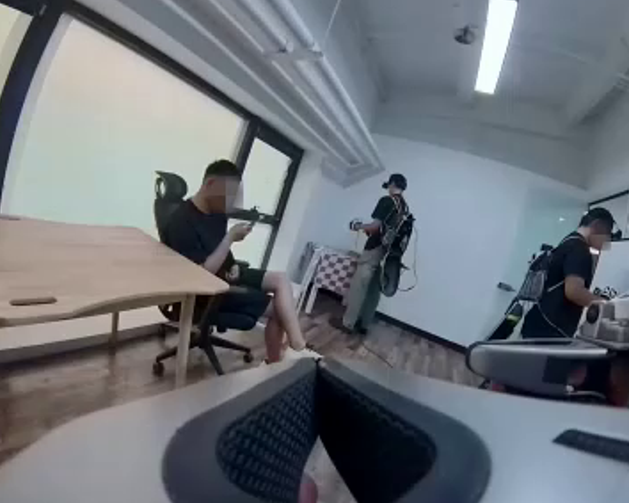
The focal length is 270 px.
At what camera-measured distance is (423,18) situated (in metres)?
1.975

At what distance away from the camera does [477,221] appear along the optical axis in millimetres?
3092

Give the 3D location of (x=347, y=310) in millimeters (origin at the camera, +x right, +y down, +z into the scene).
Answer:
(370, 669, 3003)

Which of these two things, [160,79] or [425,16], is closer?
[160,79]

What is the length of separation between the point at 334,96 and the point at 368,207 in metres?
1.992

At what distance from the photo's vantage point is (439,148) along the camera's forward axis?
3262 millimetres

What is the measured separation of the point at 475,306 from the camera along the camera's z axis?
3.105m

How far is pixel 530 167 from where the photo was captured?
279.4 cm

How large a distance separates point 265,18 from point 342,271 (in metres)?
2.479

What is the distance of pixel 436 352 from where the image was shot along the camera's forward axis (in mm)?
2994

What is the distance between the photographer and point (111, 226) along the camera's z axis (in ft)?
3.910

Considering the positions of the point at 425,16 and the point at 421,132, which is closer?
the point at 425,16

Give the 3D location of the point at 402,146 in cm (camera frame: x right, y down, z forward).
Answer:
(123.7, -146.0, 346.4)

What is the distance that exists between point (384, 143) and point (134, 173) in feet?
10.447

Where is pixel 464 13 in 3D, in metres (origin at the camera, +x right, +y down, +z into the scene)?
(1.382, -2.145, 1.700)

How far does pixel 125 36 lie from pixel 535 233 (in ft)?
14.201

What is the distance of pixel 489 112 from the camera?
296.7cm

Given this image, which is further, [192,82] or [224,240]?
[192,82]

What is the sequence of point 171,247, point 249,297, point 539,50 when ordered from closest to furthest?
point 171,247, point 249,297, point 539,50

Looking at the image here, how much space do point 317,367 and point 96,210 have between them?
180.5 cm

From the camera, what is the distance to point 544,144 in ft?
8.826

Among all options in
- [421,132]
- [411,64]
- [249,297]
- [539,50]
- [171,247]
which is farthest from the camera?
[421,132]

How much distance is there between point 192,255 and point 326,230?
2.670 m
